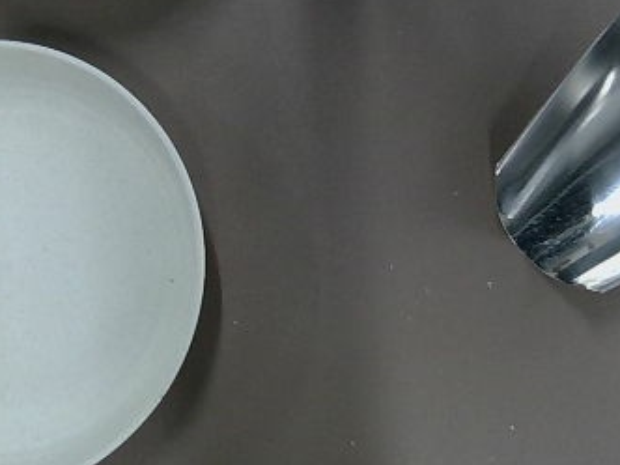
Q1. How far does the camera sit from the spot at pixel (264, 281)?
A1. 395 millimetres

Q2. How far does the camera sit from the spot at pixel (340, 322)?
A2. 388 millimetres

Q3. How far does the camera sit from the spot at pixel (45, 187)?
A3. 412 millimetres

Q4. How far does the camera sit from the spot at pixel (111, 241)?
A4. 405 millimetres

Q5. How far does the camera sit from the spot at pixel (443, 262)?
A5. 382 millimetres

